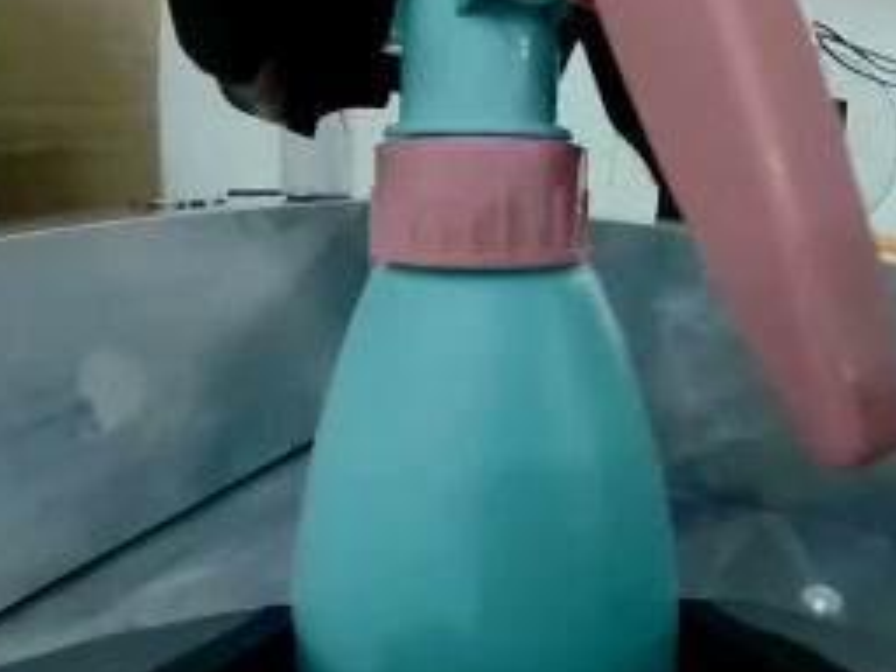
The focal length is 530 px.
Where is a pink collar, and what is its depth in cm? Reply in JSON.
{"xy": [477, 204], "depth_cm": 6.0}
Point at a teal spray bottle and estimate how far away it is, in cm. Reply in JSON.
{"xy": [477, 614], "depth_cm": 5.9}
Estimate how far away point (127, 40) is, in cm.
25.9
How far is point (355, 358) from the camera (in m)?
0.069
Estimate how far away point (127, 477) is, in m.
0.188
